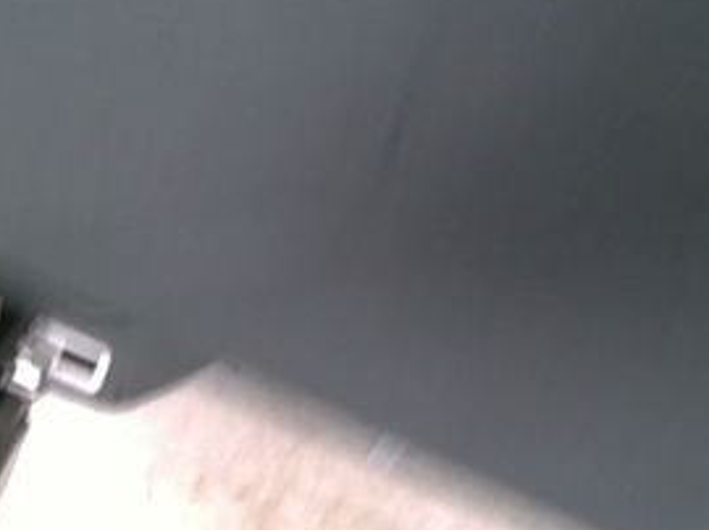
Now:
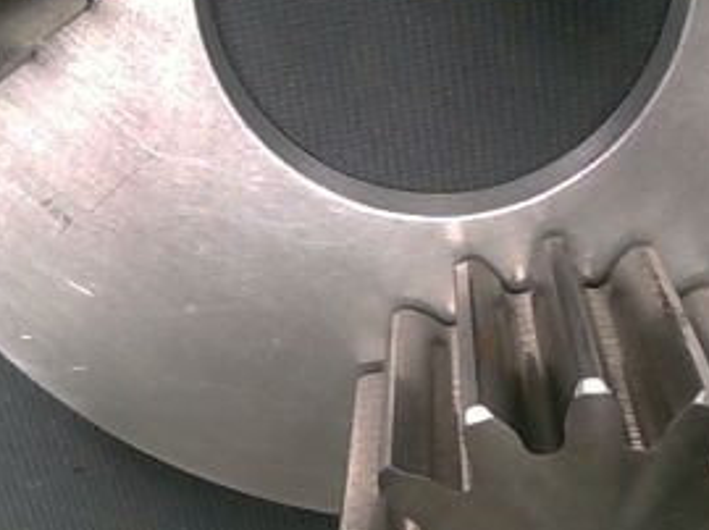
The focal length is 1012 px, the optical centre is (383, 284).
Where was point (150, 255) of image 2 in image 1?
out of view
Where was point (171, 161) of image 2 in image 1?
out of view
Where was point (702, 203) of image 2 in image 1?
out of view
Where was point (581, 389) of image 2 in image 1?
out of view
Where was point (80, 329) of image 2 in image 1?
out of view
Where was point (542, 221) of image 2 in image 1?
out of view
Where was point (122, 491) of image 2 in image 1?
out of view
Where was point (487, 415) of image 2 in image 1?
out of view
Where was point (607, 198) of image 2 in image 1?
out of view
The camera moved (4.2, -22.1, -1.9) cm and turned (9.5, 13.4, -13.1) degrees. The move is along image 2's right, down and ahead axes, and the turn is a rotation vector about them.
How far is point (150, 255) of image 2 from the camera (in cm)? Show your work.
In image 1: out of view, so can't triangulate
Depth ≈ 11.7 cm
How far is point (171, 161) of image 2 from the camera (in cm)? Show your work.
In image 1: out of view, so can't triangulate
Depth ≈ 11.1 cm
